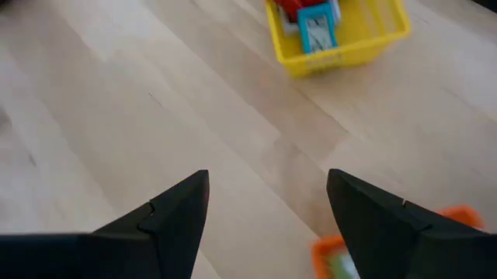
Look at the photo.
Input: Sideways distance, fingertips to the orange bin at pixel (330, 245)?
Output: right 4.9 cm
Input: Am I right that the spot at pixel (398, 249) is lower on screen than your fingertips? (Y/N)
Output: Y
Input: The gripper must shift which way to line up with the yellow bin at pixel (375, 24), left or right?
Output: right
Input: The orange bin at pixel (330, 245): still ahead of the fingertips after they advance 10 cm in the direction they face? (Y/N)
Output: N
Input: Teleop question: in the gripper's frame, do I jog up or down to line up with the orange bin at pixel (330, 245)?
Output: down
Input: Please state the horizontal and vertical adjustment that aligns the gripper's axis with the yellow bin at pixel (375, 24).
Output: right 11.8 cm, then up 7.5 cm
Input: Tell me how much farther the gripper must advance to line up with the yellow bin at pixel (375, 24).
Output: approximately 18.1 cm
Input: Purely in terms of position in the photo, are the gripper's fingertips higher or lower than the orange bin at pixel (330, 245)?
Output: higher
